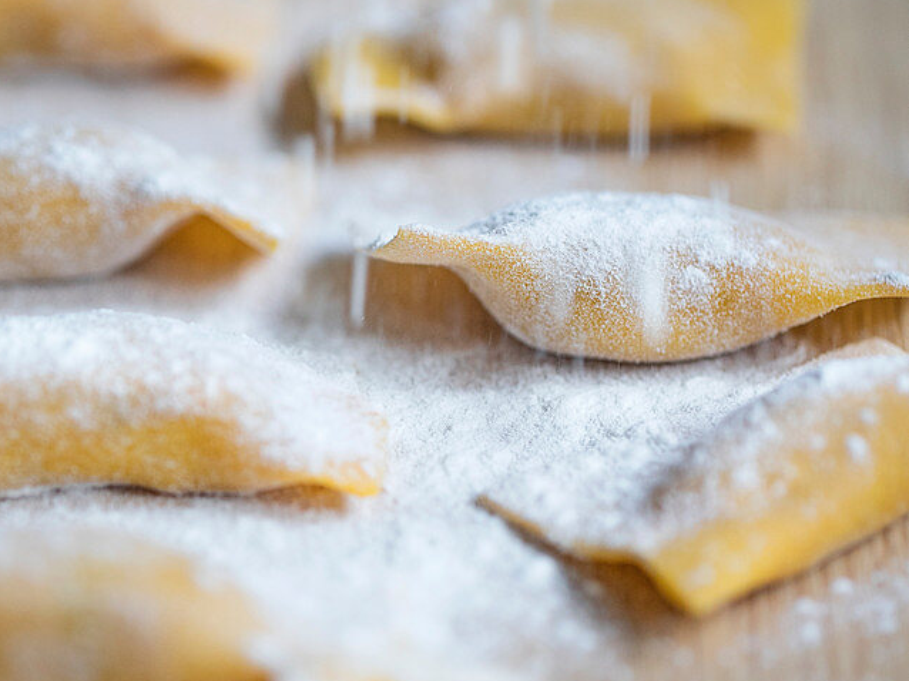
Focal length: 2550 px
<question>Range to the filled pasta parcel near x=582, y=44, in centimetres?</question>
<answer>33.4</answer>
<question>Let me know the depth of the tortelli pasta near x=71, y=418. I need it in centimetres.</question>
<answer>27.4</answer>
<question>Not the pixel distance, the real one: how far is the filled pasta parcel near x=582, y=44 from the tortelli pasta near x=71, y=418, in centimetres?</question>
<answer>9.8</answer>
